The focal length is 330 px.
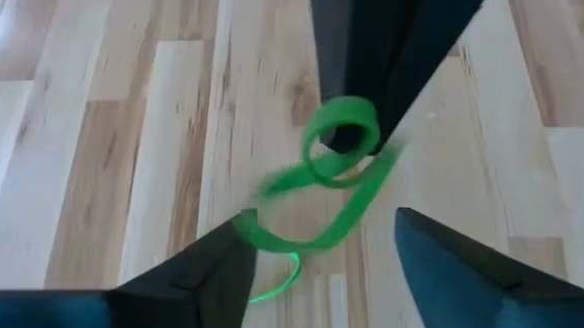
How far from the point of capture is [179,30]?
9.96 inches

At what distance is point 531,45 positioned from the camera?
0.229 m

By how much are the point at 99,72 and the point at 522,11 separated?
0.314 m

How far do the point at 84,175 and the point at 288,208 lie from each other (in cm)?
13.4

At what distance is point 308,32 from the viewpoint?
24.5 cm

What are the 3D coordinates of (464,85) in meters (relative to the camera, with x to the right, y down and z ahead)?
(0.117, -0.053, 0.222)

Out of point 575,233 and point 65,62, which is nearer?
point 575,233

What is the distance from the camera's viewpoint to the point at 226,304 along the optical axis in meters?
0.073

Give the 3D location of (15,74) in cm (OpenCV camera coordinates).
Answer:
(-20.2, -6.6, 24.7)

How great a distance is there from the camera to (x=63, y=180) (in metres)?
0.216

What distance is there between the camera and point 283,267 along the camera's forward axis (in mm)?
189

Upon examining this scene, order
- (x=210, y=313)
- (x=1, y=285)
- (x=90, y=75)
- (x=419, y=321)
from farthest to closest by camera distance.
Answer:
1. (x=90, y=75)
2. (x=1, y=285)
3. (x=419, y=321)
4. (x=210, y=313)

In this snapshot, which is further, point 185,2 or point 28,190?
point 185,2

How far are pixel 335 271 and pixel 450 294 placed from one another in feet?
0.386

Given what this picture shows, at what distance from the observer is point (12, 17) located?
0.874 feet

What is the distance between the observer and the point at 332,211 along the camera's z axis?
7.83 inches

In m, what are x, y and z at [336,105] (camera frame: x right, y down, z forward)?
(0.009, -0.011, 0.064)

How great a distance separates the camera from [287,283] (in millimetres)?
186

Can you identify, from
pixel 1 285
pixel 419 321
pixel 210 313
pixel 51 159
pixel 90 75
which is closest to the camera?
pixel 210 313

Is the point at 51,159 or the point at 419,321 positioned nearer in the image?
the point at 419,321

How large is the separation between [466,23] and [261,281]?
6.48 inches

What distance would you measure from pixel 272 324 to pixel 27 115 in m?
0.219
